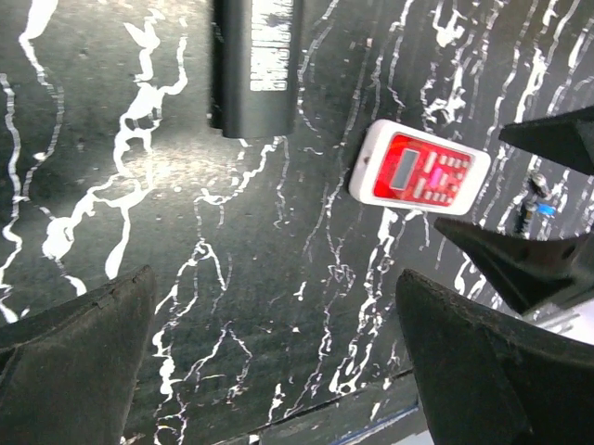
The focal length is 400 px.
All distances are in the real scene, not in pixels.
straight-line distance point (35, 84) to point (527, 69): 0.348 meters.
direct distance point (286, 222)–point (382, 320): 0.169 meters.
point (49, 371)/point (433, 342) closer to camera: Point (49, 371).
